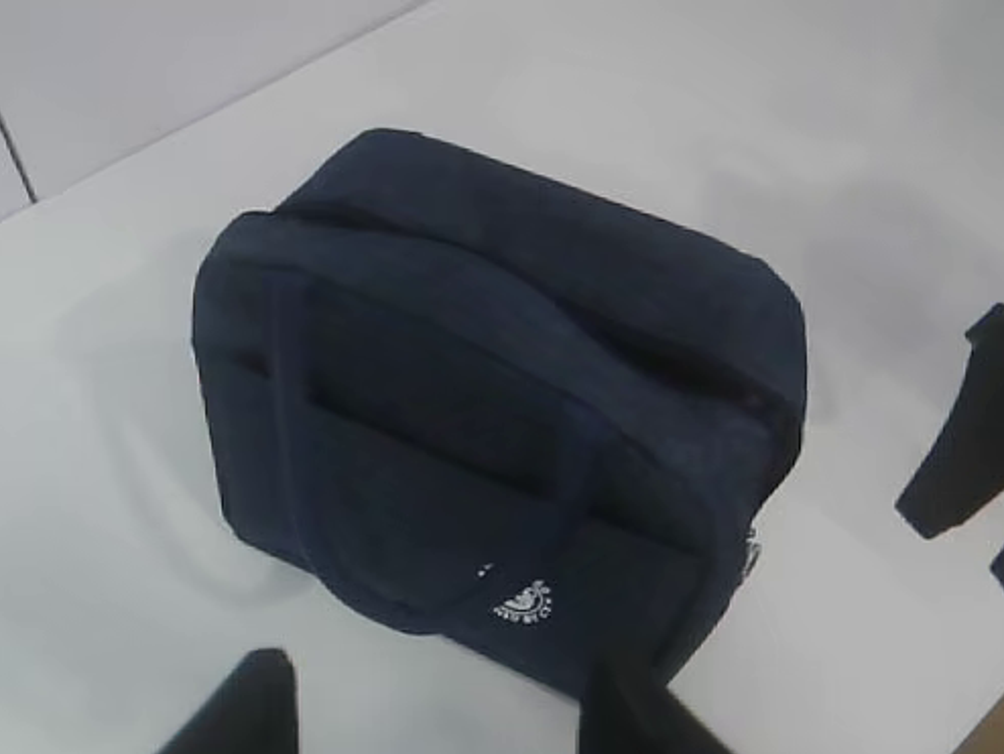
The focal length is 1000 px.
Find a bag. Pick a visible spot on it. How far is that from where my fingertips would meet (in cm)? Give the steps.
Where the fingertips would meet: pixel (443, 750), depth ≈ 12.0 cm
Bag: pixel (505, 401), depth ≈ 34.7 cm
Forward = object depth - fingertip depth = 34.7 - 12.0 = 22.7 cm
Right of the fingertips ≈ 2.7 cm
Down from the fingertips ≈ -5.4 cm
Total distance = √(forward² + right² + down²) = √(22.7² + 2.7² + (-5.4)²) = 23.5 cm
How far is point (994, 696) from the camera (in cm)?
48.1
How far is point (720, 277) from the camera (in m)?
0.377
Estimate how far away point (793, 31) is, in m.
0.759
